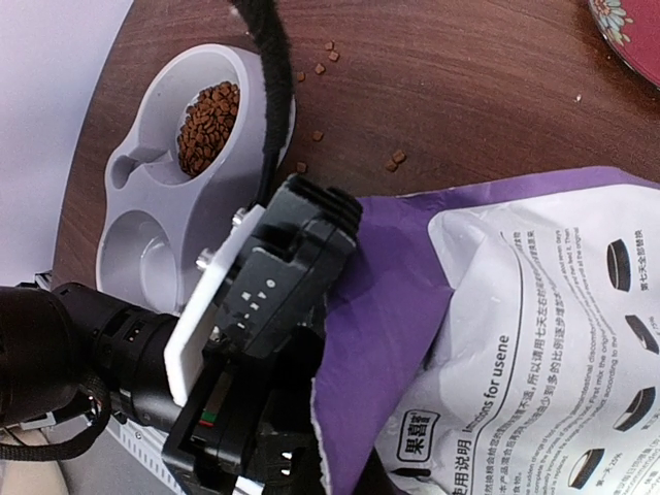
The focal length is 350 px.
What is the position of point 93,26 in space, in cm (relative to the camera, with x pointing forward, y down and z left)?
(36.2, -32.6, 36.0)

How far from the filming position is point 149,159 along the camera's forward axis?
0.302 m

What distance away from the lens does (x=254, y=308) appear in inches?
3.60

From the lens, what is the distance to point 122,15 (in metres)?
0.386

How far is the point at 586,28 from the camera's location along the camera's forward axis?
197 mm

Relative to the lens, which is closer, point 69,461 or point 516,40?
point 516,40

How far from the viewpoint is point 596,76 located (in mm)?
197

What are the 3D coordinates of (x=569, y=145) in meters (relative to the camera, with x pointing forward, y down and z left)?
(0.209, -0.072, -0.171)

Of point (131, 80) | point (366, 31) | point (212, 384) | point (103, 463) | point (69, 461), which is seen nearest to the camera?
point (212, 384)

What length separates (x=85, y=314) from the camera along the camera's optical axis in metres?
0.136

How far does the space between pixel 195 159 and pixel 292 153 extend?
88 mm

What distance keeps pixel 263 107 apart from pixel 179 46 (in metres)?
0.200

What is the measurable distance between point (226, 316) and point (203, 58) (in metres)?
0.267

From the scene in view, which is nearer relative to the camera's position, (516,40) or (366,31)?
(516,40)

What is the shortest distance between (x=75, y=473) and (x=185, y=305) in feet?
1.886

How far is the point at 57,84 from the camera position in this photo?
35.8cm

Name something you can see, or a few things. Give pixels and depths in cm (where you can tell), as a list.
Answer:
- black cable (270,72)
- red patterned plate (629,26)
- grey double bowl (144,237): 32.7 cm

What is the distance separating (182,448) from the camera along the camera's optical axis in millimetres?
96
